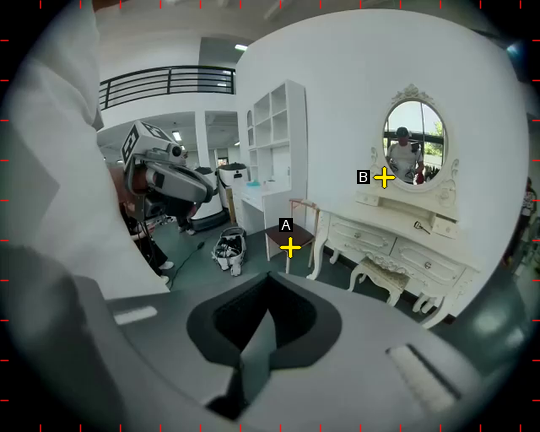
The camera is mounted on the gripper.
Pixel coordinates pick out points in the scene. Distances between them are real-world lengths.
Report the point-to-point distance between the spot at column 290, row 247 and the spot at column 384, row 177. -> 37.0 inches
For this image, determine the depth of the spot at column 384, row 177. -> 30.0 inches
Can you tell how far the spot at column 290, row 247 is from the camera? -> 41.3 inches
